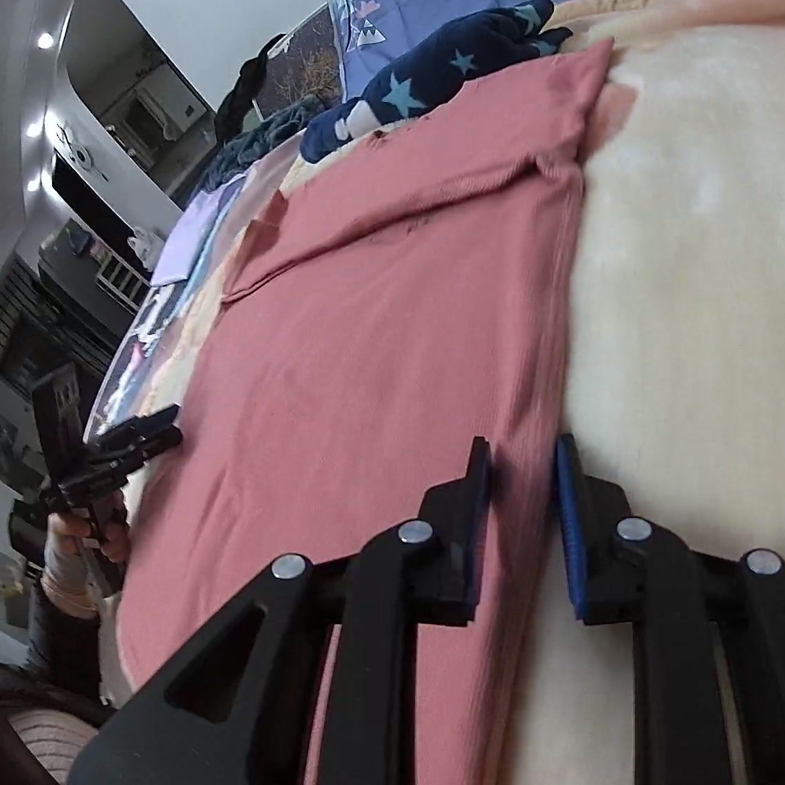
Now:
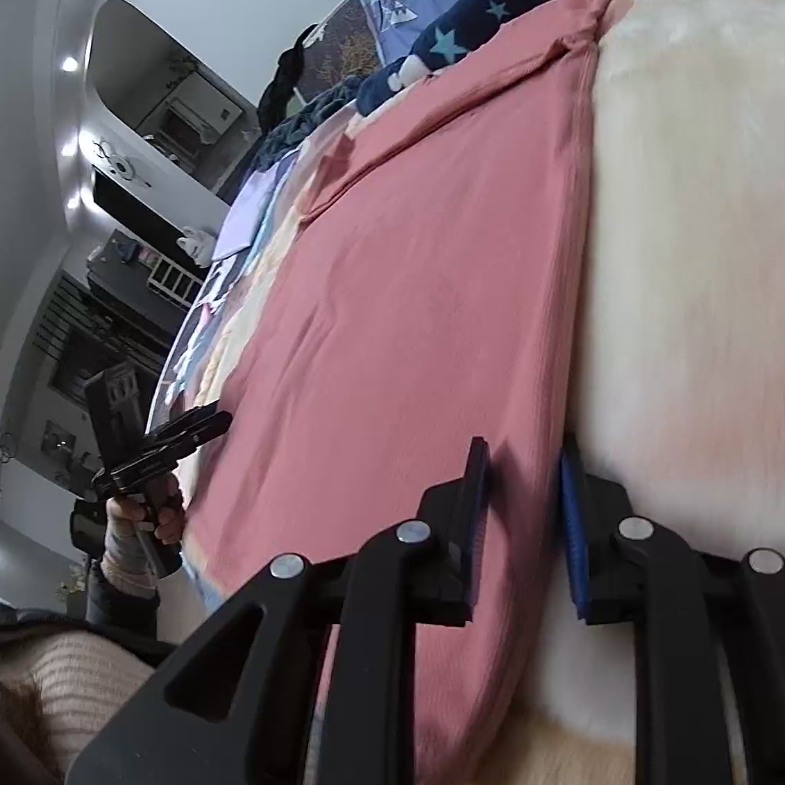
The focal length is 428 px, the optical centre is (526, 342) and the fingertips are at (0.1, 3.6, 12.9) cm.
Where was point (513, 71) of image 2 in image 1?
[467, 184]
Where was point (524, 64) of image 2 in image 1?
[482, 175]
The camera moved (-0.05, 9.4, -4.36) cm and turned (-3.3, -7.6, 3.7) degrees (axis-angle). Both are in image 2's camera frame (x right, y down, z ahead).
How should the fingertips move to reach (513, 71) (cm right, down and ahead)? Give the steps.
In image 1: (467, 184)
Lens distortion: too large to triangulate
Estimated depth ≈ 25.3 cm
Right of the camera ≈ -0.8 cm
Down from the camera ≈ -18.7 cm
From the fingertips = (right, down, depth) - fingertips = (-0.8, -18.7, 25.3) - (0.1, 3.6, 12.9) = (-0.9, -22.3, 12.4) cm
Between the fingers? no
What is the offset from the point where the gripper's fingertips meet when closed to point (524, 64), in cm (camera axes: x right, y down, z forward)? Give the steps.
In image 1: (482, 175)
Lens distortion: too large to triangulate
Estimated depth ≈ 25.0 cm
Right of the camera ≈ -0.1 cm
Down from the camera ≈ -19.2 cm
From the fingertips = (right, down, depth) - fingertips = (-0.1, -19.2, 25.0) - (0.1, 3.6, 12.9) = (-0.2, -22.8, 12.1) cm
Between the fingers? no
